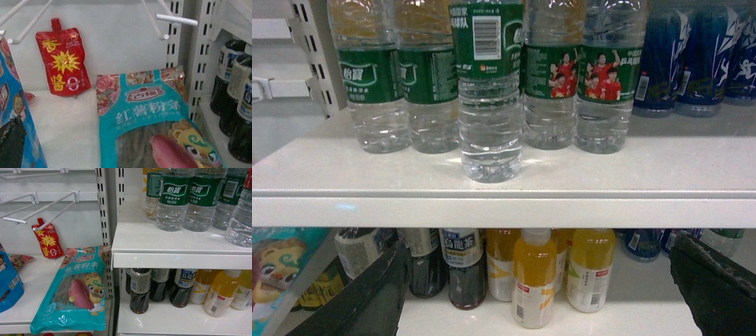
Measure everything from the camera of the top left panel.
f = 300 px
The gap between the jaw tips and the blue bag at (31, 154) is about 15.2 inches.
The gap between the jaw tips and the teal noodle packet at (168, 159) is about 14.6 inches.
